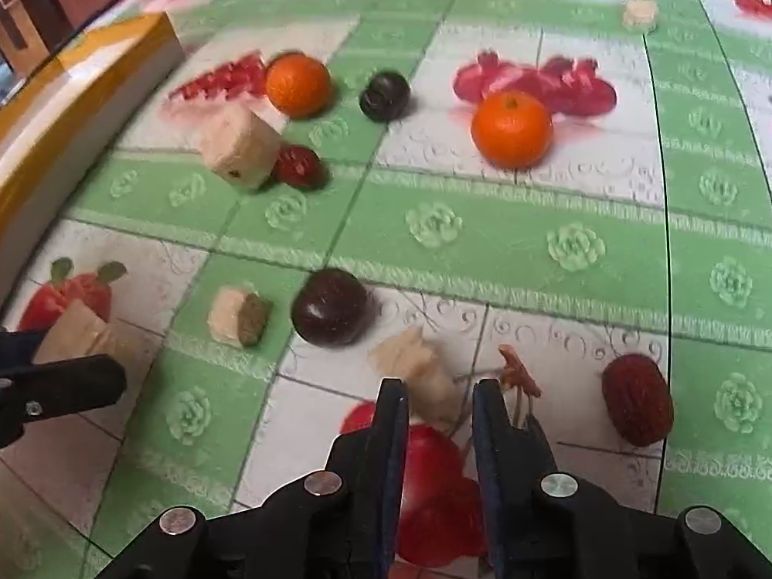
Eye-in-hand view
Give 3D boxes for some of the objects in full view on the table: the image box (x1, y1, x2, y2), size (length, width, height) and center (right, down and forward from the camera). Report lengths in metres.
- dark round fruit: [291, 268, 369, 346], [0.025, 0.022, 0.020], [-0.017, 0.009, 0.164] m

